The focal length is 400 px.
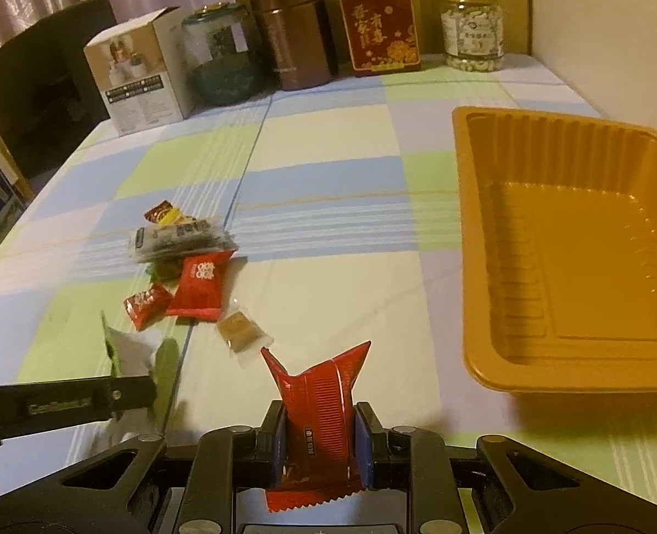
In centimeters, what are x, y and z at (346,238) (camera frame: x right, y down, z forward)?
(1.5, -2.3, 33.8)

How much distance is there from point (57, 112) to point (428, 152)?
865 mm

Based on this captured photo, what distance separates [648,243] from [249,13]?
0.621m

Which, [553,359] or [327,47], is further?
[327,47]

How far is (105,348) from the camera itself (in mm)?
297

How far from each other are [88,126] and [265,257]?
2.521 feet

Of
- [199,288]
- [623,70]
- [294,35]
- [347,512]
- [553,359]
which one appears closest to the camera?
[347,512]

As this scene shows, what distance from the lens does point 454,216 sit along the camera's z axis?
33.6 cm

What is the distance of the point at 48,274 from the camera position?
39.0 centimetres

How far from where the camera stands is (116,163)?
55.9 cm

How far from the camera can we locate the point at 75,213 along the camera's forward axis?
0.475m

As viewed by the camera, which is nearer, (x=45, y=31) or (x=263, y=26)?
(x=263, y=26)

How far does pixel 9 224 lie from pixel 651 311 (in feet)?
3.978

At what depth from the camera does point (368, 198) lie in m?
0.373

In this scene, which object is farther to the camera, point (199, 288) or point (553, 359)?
point (199, 288)

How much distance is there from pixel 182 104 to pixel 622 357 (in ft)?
2.197

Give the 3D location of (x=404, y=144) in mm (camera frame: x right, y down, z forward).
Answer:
(84, -137, 438)

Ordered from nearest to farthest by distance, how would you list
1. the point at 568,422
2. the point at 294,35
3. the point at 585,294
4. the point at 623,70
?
the point at 568,422
the point at 585,294
the point at 623,70
the point at 294,35

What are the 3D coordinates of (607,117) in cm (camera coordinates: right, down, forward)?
(37.5, -21.4, 43.9)

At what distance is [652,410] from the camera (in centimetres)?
18.0

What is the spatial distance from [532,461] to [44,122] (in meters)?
1.111

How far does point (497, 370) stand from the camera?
159 mm

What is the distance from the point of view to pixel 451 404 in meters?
0.218
